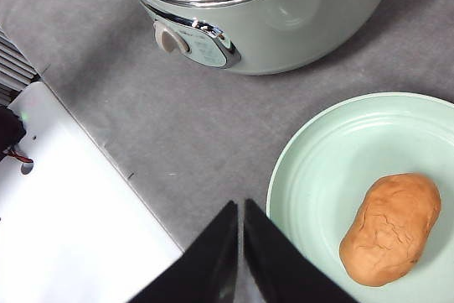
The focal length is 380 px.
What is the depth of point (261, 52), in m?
0.331
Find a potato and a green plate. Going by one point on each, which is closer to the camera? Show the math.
Potato: at (381, 247), depth ≈ 26.4 cm
Green plate: at (372, 136), depth ≈ 33.8 cm
Comparison: 26.4 < 33.8
Closer: potato
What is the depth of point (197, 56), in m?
0.354
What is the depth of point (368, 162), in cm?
33.4
